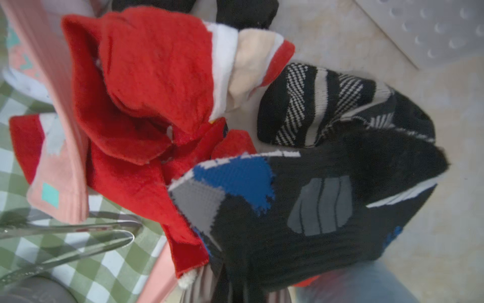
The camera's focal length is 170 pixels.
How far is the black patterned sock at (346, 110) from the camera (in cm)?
14.5
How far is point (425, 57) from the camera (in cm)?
14.2
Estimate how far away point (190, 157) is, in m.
0.14
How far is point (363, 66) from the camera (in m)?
0.16
